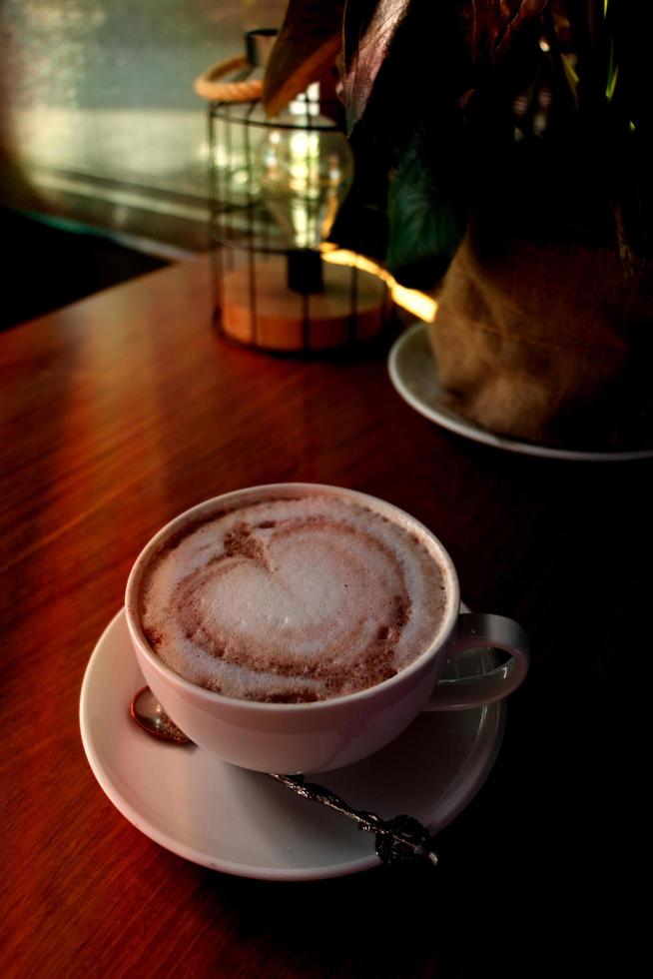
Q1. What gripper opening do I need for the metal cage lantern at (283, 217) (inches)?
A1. 3.6 in.

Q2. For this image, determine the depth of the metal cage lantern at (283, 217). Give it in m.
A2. 0.751 m.

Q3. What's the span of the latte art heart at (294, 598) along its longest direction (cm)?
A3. 10.7 cm.

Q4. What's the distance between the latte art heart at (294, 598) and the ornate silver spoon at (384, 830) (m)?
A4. 0.084 m.

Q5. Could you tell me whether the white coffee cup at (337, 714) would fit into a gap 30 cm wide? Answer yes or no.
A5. Yes.

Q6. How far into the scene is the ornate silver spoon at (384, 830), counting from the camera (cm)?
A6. 34.9 cm.

